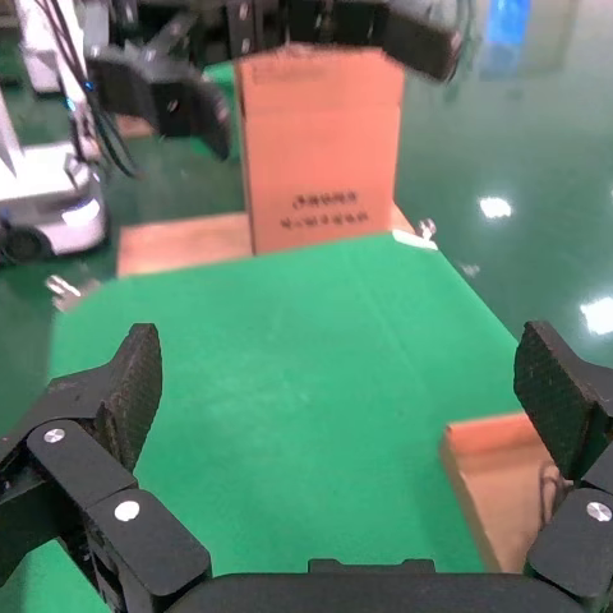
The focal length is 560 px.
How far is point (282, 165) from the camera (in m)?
1.430
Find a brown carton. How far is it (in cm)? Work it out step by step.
Position in the image: (319, 151)
Endpoints: (245, 153), (398, 139)
Apparent span = sqrt((398 - 245)^2 + (153 - 139)^2) = 154 px
Real span: about 39.5 cm
Depth = focal length * real span / apparent span = 560 * 39.5 / 154 = 143.6 cm
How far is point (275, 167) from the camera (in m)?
1.433
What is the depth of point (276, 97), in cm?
131.1
